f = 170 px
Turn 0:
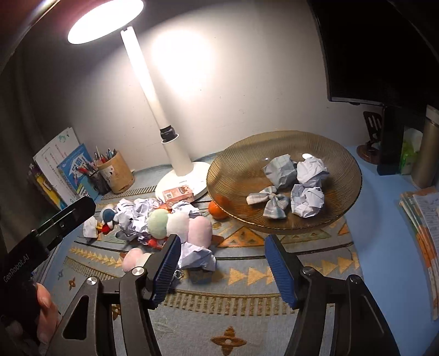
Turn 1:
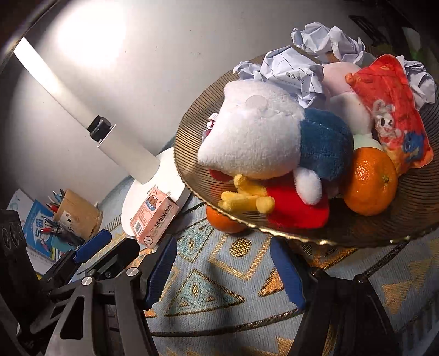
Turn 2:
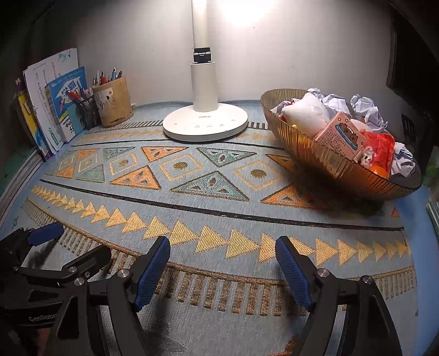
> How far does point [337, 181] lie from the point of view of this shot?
13.2 centimeters
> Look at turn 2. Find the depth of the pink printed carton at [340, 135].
12.1 centimeters
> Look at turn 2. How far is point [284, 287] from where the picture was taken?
11.2 centimeters
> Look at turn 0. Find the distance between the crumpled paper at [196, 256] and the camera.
20.3 centimeters
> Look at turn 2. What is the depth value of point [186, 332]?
9.0 centimeters
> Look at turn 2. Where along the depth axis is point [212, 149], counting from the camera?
23.8 centimeters
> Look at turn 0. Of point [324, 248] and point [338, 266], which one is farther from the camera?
point [324, 248]
